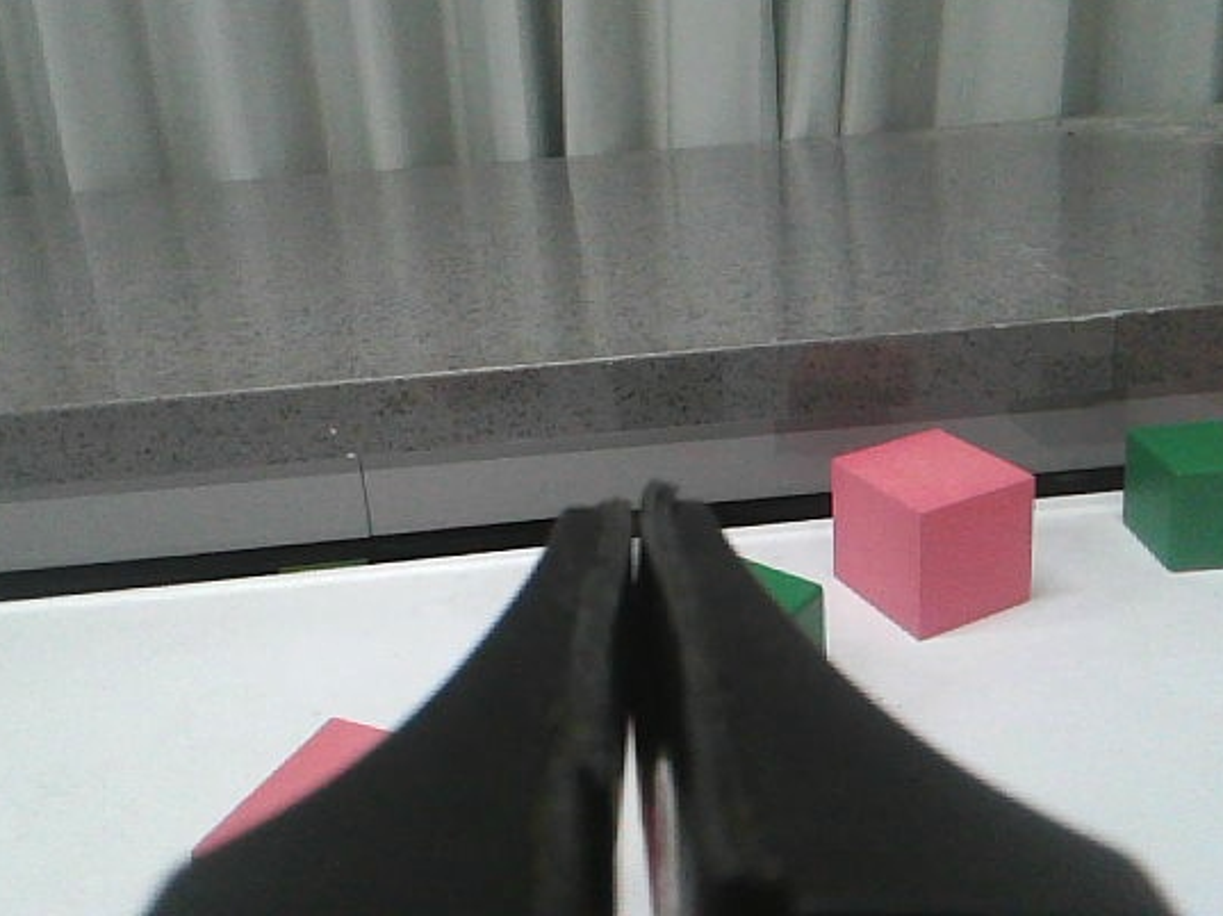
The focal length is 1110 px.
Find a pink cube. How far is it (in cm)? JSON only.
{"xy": [932, 532], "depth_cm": 45.0}
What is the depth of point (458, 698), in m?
0.079
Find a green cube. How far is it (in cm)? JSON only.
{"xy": [1205, 493], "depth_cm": 48.6}
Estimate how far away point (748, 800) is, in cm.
6.4
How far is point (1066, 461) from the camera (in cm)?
57.1
